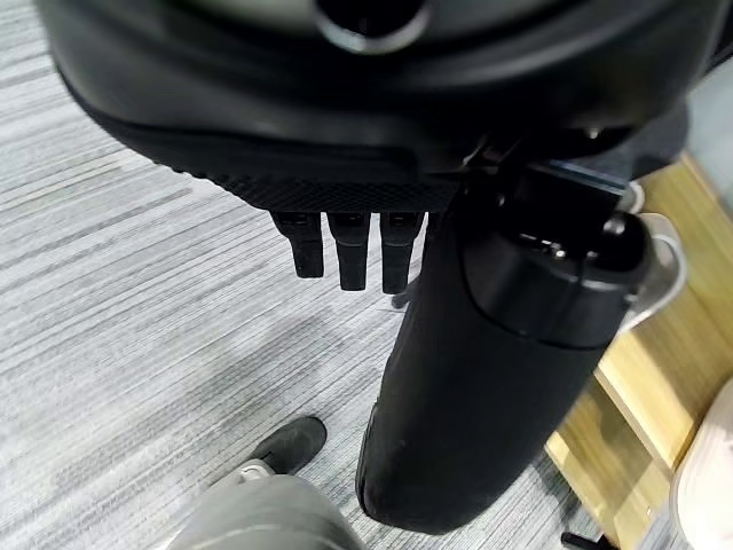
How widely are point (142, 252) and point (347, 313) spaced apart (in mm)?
330

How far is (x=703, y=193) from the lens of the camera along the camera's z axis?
0.409 m

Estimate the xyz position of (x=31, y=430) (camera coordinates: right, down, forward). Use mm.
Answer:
(-467, 189, 460)

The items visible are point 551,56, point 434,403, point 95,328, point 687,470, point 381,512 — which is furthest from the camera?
point 95,328

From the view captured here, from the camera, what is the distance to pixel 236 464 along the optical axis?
50.9cm

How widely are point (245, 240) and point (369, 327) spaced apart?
0.834ft

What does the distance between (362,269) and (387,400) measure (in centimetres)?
11.6

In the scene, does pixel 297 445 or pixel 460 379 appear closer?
pixel 460 379

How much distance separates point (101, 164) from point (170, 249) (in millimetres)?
181

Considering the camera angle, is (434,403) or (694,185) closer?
(434,403)

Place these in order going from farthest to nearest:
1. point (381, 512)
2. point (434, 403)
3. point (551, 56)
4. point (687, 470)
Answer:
point (687, 470) > point (381, 512) > point (434, 403) > point (551, 56)

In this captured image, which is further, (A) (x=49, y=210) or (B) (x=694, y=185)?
(A) (x=49, y=210)

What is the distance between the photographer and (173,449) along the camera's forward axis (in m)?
0.494

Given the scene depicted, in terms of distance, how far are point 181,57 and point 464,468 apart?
7.9cm

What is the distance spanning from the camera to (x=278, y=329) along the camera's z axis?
0.563m

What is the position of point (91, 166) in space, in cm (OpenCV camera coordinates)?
(-46.3, -19.3, 55.6)

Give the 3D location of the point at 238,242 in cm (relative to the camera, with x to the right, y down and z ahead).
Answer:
(-23.9, -7.6, 58.1)

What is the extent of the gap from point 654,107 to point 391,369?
6.0 centimetres

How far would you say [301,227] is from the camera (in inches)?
4.97

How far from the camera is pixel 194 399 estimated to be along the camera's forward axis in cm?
51.2

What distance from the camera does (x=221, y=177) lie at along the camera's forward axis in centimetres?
6.3

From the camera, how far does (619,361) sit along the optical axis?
0.377 meters

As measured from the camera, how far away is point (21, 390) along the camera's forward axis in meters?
0.466
